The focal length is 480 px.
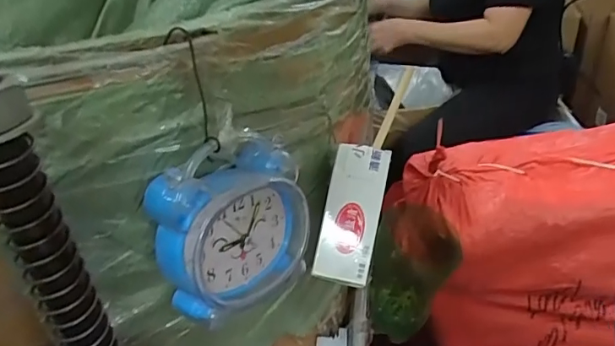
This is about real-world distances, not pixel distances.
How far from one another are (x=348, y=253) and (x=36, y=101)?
0.25 m

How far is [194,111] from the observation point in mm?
274

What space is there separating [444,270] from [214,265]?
412mm

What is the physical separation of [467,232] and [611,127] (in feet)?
1.03

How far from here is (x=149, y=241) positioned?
0.29 meters

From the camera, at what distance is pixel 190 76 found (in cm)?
26.7

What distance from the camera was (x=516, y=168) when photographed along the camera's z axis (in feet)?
2.10

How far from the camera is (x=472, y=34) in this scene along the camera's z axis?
1042mm

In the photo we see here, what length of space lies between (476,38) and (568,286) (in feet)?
2.00

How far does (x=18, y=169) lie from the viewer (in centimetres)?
15.1

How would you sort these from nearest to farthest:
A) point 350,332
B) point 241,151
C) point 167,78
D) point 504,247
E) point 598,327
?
point 167,78 → point 241,151 → point 350,332 → point 504,247 → point 598,327

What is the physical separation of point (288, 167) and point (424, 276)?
1.260ft

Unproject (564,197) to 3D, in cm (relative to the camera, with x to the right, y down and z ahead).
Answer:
(32.7, 3.2, 61.3)

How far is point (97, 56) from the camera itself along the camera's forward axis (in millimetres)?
238

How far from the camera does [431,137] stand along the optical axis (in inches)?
49.90

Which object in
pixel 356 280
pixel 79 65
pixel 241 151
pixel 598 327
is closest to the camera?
pixel 79 65

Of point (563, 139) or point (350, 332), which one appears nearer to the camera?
point (350, 332)

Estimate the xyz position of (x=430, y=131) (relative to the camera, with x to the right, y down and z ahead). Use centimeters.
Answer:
(31.6, -10.8, 124.1)

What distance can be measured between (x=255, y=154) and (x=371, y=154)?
126 mm

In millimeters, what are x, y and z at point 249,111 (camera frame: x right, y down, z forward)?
(-38, -40, 317)

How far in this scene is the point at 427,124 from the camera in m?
1.21

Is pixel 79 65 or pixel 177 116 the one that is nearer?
pixel 79 65
